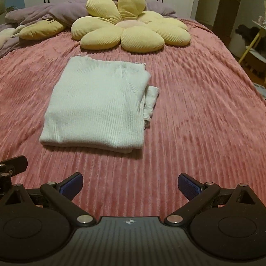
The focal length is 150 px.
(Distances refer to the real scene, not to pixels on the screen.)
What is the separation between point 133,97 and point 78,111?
108mm

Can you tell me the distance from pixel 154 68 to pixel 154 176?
0.311 m

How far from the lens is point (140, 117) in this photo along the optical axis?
10.52 inches

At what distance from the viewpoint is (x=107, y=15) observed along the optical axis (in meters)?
0.554

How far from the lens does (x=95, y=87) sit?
32.1 cm

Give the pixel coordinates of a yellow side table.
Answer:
[250, 46]

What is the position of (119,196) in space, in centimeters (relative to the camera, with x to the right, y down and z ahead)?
(-2.0, 10.0, 22.6)

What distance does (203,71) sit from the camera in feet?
1.386

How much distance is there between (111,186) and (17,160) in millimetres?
149

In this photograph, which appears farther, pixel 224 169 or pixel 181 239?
pixel 224 169

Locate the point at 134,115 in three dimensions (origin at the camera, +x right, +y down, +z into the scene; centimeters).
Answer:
(0.3, -3.1, 26.8)

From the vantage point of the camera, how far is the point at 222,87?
38.6cm

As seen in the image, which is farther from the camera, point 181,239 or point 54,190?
point 54,190

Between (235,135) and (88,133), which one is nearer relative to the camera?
(88,133)

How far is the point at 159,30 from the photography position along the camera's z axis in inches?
19.73

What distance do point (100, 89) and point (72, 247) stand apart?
313mm

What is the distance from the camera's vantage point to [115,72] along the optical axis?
36.5 cm

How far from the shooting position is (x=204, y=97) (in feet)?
1.176
